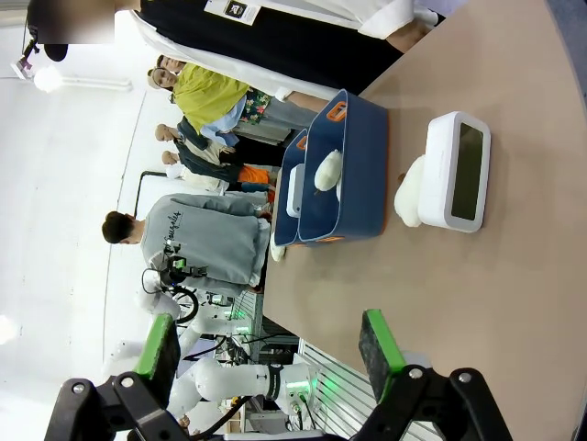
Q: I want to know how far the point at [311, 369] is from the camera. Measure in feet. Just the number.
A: 3.6
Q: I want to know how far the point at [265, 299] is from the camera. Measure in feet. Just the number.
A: 4.2
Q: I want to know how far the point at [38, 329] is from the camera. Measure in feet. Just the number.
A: 12.7
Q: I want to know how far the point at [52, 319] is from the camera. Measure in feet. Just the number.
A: 13.1
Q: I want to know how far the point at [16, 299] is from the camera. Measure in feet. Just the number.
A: 12.4
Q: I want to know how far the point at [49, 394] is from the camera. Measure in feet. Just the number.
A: 12.4
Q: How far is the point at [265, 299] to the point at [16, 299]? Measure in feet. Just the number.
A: 16.3
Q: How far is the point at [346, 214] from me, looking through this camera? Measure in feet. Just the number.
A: 1.7
